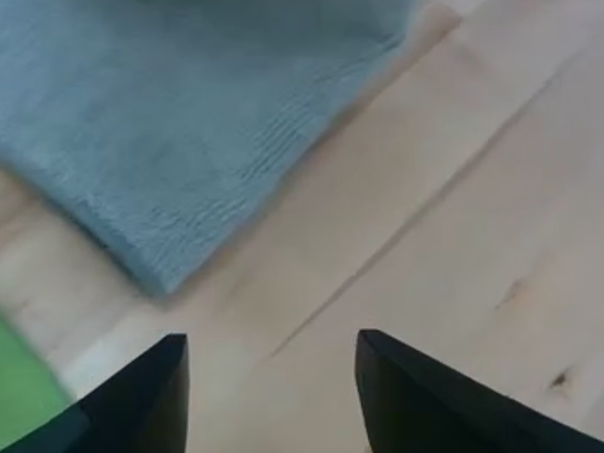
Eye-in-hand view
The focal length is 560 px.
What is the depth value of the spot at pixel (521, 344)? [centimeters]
20.9 cm
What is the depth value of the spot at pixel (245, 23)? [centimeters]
23.5 cm
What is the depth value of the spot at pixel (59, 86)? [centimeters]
20.8 cm
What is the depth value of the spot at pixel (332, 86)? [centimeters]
23.3 cm
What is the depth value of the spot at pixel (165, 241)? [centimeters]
19.0 cm
